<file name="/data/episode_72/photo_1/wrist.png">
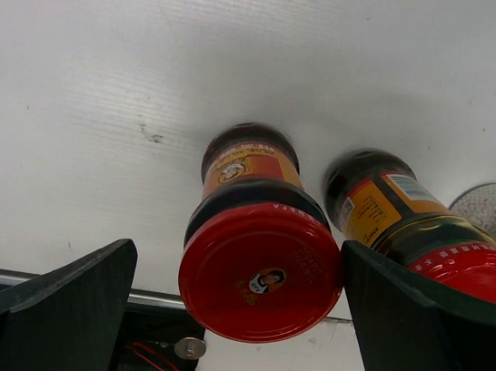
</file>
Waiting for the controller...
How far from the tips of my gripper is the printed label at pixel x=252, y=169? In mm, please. approx 39 mm
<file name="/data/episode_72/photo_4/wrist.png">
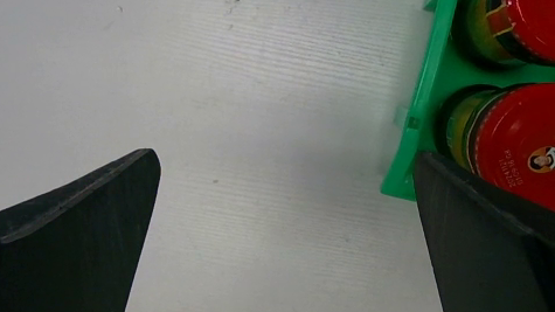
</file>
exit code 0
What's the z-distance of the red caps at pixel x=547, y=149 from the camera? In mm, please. About 208 mm from the camera.
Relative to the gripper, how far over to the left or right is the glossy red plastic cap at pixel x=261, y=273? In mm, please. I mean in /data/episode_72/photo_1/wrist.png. Just about 9 mm to the right.
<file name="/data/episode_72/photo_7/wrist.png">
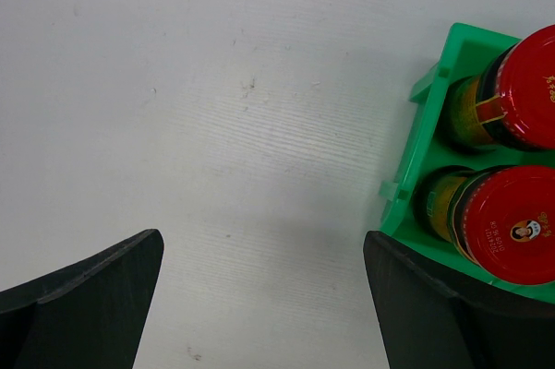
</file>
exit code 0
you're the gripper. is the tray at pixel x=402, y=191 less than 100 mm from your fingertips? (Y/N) N.
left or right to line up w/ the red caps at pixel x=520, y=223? Right!
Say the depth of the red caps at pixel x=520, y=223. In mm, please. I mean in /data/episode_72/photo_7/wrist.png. 191 mm, roughly.
